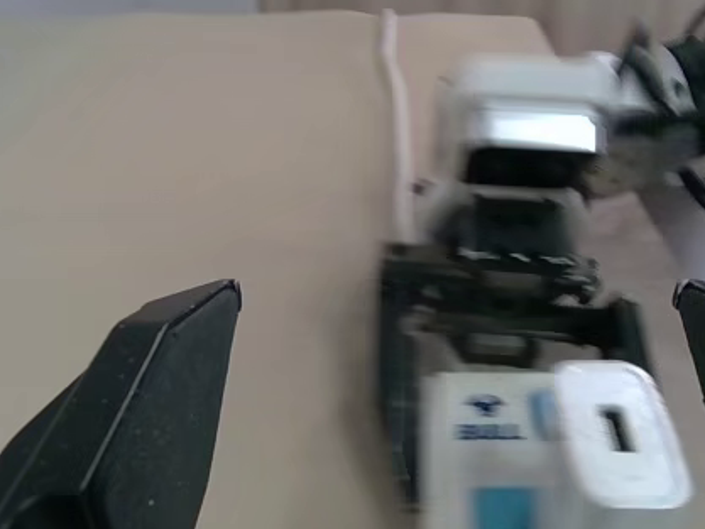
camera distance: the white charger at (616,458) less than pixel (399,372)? Yes.
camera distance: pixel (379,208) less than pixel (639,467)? No.
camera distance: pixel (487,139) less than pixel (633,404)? No.
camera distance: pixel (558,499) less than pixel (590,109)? Yes.
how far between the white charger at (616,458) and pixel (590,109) 4.4in.
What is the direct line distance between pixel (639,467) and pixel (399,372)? 3.9in.
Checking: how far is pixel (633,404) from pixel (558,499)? 1.1in.
